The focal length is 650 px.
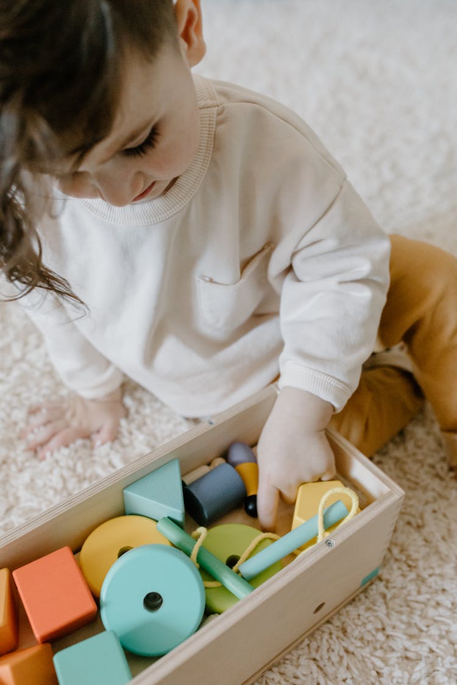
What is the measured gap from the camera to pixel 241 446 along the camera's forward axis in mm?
718

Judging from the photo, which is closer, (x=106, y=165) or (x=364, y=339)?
(x=106, y=165)

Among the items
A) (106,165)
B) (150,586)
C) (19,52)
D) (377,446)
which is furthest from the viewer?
(377,446)

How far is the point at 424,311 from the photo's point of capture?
761 millimetres

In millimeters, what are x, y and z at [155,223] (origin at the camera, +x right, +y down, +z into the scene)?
(-70, -114, 616)

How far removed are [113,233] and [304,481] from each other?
1.04 feet

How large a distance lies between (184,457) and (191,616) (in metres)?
0.17

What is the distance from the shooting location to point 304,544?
0.63 meters

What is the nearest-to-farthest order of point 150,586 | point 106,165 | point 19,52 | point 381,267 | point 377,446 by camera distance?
1. point 19,52
2. point 106,165
3. point 150,586
4. point 381,267
5. point 377,446

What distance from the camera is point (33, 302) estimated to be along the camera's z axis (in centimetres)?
74

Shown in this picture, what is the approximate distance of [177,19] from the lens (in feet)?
1.58

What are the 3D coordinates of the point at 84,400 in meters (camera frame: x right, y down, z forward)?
(-0.20, 0.08, 0.88)

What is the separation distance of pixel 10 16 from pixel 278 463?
46cm

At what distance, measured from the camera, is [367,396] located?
810mm

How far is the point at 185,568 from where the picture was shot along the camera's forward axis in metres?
0.56

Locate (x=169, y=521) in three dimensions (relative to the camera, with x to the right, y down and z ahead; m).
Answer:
(-0.06, 0.17, 0.61)

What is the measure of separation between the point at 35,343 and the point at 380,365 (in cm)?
51

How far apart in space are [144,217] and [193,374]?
0.80ft

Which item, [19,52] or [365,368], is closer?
[19,52]

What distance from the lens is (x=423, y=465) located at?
0.82m

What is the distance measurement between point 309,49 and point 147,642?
135 cm

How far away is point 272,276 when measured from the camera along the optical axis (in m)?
0.71

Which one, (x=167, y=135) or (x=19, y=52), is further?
(x=167, y=135)
